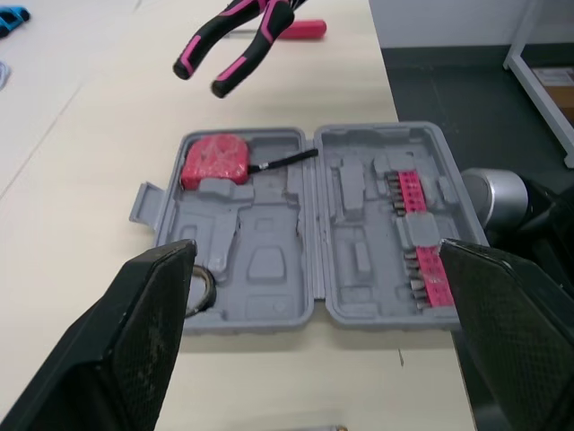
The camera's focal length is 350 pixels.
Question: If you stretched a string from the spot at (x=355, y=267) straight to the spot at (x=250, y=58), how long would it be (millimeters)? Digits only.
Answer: 180

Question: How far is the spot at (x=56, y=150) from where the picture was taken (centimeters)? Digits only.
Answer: 38

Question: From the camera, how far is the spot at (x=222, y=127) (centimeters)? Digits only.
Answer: 39

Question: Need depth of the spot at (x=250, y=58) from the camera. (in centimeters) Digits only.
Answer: 28

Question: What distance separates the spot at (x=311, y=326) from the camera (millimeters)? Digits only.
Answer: 245

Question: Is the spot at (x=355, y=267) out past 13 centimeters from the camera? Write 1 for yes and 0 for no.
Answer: 1

